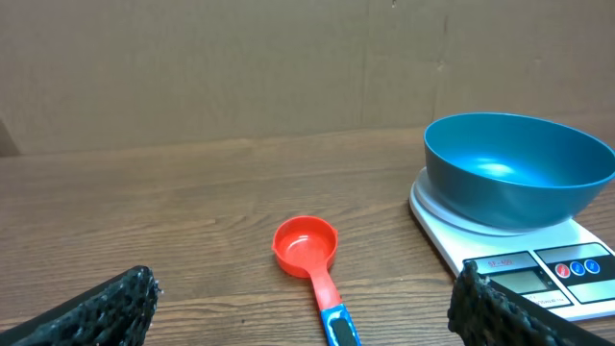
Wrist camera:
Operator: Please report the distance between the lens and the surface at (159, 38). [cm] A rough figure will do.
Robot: I'd say 51 cm.
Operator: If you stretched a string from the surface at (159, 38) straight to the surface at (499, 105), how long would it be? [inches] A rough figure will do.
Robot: About 26 in apart.
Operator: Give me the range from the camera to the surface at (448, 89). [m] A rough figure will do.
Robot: The depth is 0.60 m.
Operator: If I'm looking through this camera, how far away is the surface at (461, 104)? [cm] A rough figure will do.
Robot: It's about 62 cm away.
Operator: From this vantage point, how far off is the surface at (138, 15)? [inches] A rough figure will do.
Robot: Around 19 in.
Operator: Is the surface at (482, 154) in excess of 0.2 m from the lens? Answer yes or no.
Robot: Yes
